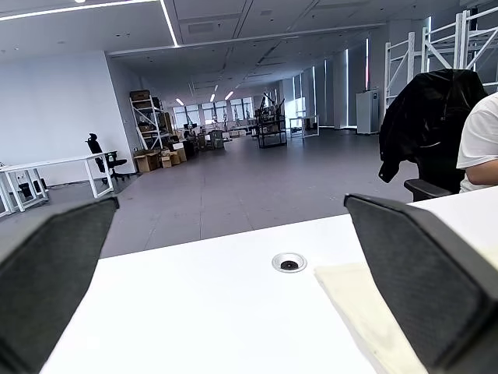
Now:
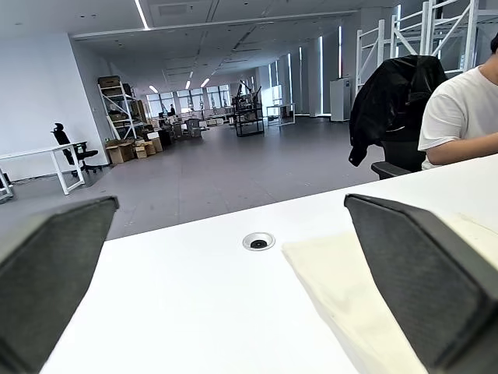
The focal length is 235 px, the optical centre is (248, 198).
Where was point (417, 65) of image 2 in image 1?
[453, 80]
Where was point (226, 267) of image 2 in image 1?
[256, 289]
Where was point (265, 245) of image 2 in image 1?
[296, 266]
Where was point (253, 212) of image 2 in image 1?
[281, 230]
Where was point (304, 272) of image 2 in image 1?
[340, 301]
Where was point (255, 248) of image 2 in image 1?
[286, 269]
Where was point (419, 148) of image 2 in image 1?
[458, 166]
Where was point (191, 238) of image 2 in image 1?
[219, 254]
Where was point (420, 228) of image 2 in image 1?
on the gripper
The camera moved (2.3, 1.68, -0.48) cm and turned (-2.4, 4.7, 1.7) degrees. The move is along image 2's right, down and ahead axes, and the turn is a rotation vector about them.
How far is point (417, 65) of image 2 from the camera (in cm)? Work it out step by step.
In image 1: (453, 80)
Lens distortion: small
With the camera's turn undone = (453, 80) rotated by (2.4, -4.7, -1.7) degrees = (422, 70)
Parallax in x = 422 - 417 = 5 px, too small to triangulate
Depth ≈ 126.9 cm
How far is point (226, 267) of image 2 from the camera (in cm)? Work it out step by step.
In image 1: (256, 289)
Lens distortion: small
With the camera's turn undone = (256, 289) rotated by (2.4, -4.7, -1.7) degrees = (239, 278)
Parallax in x = 239 - 226 = 13 px
Pixels from centre = 239 - 248 = -9 px
Depth = (focal length * move right - pixels from centre * move ahead) / parallax = (235 * 2.3 - (-9) * (-0.48)) / 13 = (540.5 - 4.32) / 13 = 536.18 / 13 = 41.2 cm
